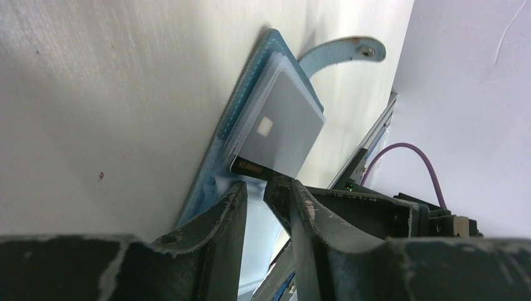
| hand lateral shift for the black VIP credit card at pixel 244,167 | 1.1 centimetres to the left. |
